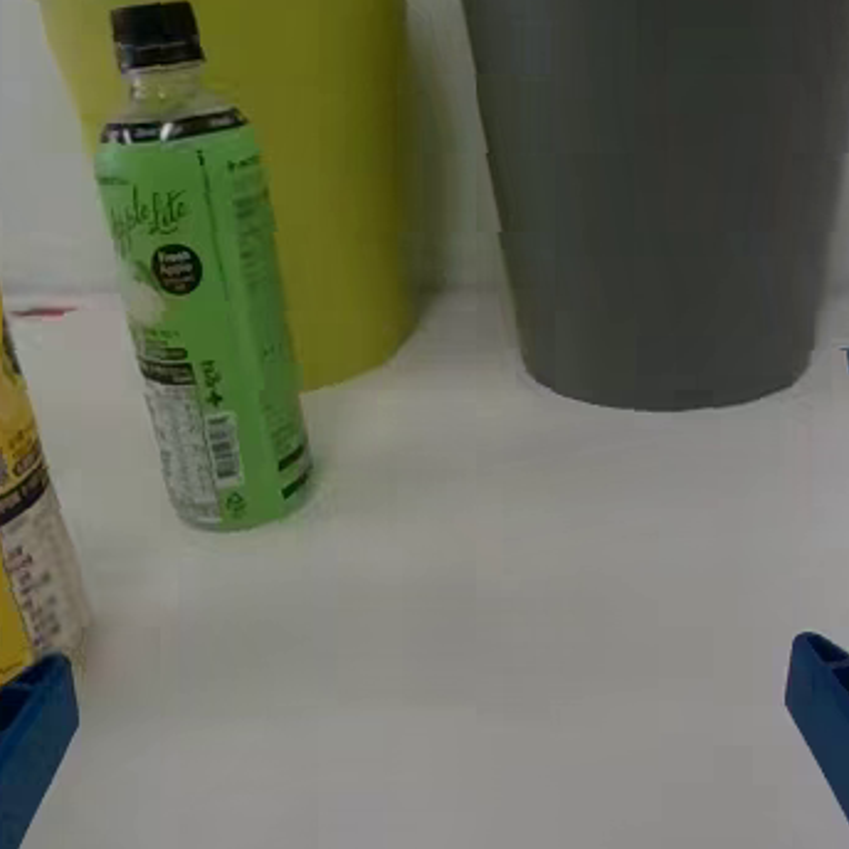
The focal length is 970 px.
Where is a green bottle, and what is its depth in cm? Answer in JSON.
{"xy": [183, 196], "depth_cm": 34.6}
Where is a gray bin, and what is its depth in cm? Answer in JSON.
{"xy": [670, 134], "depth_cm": 40.8}
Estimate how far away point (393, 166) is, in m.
0.54
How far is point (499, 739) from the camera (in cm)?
28.5
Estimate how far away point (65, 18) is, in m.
0.46
